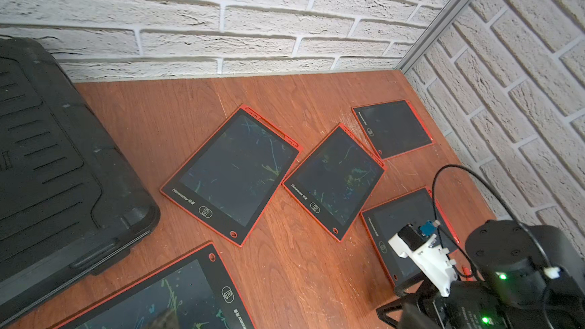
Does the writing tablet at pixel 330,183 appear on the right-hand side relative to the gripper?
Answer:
yes
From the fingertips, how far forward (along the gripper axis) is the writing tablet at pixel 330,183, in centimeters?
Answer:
33.1 cm more.
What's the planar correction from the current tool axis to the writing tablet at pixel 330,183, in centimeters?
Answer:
The gripper should go 7.6 cm to the right and 11.0 cm down.
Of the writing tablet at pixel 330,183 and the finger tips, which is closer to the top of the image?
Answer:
The writing tablet at pixel 330,183 is closer to the top edge than the finger tips.
